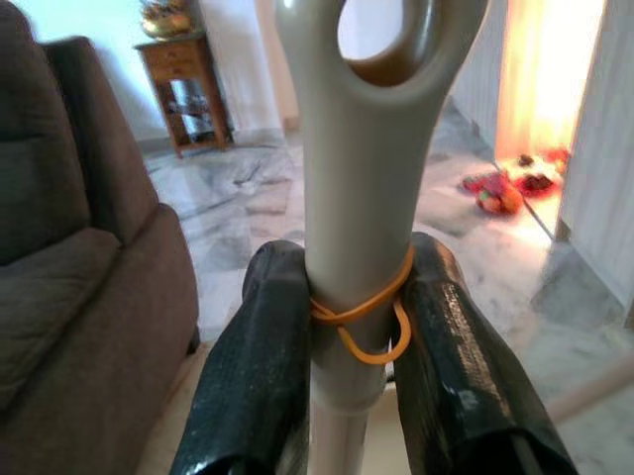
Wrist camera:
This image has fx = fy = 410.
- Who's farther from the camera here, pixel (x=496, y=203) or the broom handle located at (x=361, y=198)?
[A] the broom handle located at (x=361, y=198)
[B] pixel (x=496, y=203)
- [B] pixel (x=496, y=203)
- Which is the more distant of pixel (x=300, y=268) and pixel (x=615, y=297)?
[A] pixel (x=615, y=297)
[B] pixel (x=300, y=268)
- [A] pixel (x=615, y=297)
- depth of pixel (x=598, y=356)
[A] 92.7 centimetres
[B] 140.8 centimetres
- [A] 92.7 centimetres
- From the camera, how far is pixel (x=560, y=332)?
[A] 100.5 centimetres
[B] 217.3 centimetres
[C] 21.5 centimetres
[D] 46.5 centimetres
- [A] 100.5 centimetres
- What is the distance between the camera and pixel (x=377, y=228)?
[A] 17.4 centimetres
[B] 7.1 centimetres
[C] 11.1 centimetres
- [B] 7.1 centimetres
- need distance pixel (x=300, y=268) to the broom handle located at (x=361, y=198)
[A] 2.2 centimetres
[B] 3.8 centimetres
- [A] 2.2 centimetres
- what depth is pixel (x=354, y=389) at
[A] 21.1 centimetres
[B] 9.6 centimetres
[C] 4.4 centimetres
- [B] 9.6 centimetres
